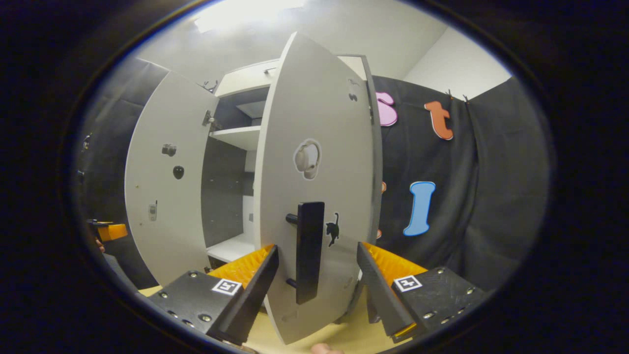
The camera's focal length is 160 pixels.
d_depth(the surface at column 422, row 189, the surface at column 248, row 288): 54 cm
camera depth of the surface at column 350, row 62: 35 cm
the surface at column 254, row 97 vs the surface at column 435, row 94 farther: The surface at column 435, row 94
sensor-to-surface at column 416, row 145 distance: 61 cm
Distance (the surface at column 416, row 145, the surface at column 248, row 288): 79 cm
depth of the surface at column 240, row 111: 54 cm
